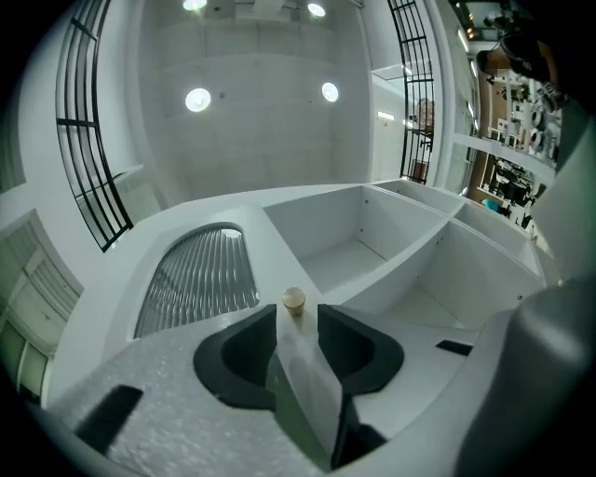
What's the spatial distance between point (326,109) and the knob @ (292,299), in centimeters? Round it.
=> around 449 cm
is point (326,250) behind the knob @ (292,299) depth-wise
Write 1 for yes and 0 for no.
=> 1
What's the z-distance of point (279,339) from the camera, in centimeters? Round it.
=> around 10 cm
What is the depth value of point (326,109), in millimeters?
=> around 2936 mm
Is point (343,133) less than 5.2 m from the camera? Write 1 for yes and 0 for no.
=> 1
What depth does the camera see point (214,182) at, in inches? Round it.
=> around 123 in
